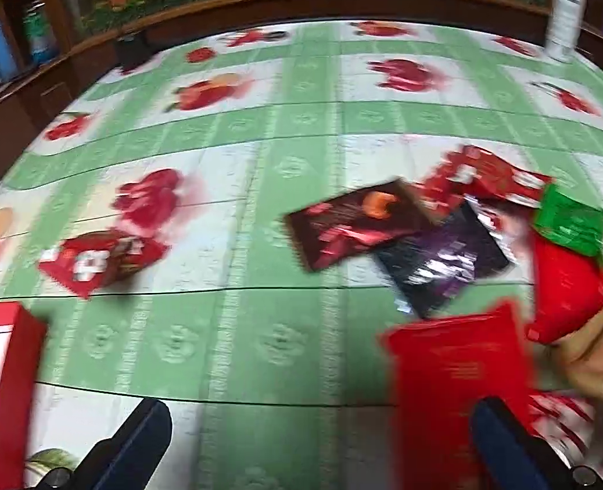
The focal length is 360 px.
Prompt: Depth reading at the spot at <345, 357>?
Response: The camera is separated from the spot at <345, 357> by 5.9 in.

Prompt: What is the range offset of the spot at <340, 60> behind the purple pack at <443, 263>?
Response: The additional distance from the camera to the spot at <340, 60>, beyond the purple pack at <443, 263>, is 8.3 in.

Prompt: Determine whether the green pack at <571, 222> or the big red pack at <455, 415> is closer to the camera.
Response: Between the green pack at <571, 222> and the big red pack at <455, 415>, the one that comes first in depth is the big red pack.

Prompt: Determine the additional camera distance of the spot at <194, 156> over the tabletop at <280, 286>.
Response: Subtracting the depth of the tabletop at <280, 286> from that of the spot at <194, 156> gives 3.5 in.

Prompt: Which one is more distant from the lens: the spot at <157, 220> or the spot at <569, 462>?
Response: Comparing how far the spot at <157, 220> and the spot at <569, 462> are from the camera, the farther is the spot at <157, 220>.

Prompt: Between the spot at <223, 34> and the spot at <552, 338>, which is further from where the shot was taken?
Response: Ranking the spot at <552, 338> and the spot at <223, 34> by depth, the farther comes out as the spot at <223, 34>.

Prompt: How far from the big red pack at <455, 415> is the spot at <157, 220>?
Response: From the spot at <157, 220> to the big red pack at <455, 415> it is 8.1 in.

